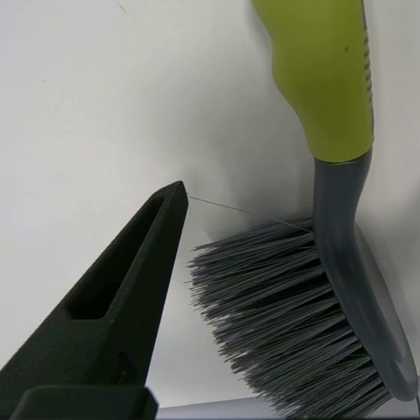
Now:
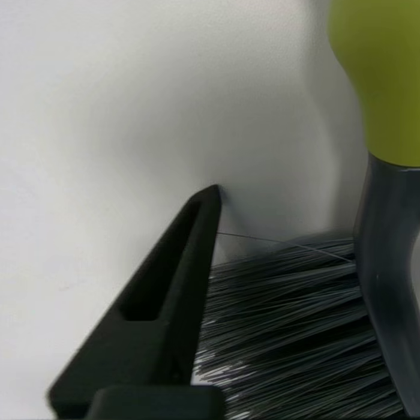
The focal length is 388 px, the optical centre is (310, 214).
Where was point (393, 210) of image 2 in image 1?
[327, 186]
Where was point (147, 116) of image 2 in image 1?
[159, 126]
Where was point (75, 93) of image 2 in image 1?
[108, 112]
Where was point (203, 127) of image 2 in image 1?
[198, 131]
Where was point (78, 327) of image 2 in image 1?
hidden
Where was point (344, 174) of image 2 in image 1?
[305, 162]
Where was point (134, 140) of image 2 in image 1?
[150, 142]
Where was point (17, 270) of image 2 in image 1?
[71, 243]
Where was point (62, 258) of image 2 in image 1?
[103, 233]
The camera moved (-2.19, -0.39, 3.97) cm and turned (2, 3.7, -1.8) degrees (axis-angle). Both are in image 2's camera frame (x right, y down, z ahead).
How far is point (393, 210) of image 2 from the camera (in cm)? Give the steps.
In image 1: (327, 186)
Lens distortion: small
Without the rotation = (327, 186) rotated by (-2, -3.7, 1.8) degrees = (303, 200)
Parallax in x = 303 - 393 = -90 px
Pixels from centre = 303 - 310 = -7 px
Depth = (focal length * move right - pixels from centre * move ahead) / parallax = (388 * (-2.19) - (-7) * 3.97) / (-90) = (-849.72 - (-27.79)) / (-90) = -821.93 / (-90) = 9.1 cm
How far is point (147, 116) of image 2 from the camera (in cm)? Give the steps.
In image 1: (159, 126)
Lens distortion: small
Without the rotation = (159, 126) rotated by (-2, -3.7, 1.8) degrees = (133, 133)
Parallax in y = 133 - 116 = 17 px
Pixels from centre = 133 - 214 = -81 px
Depth = (focal length * move down - pixels from centre * move ahead) / parallax = (388 * (-0.39) - (-81) * 3.97) / 17 = (-151.32 - (-321.57)) / 17 = 170.25 / 17 = 10.0 cm
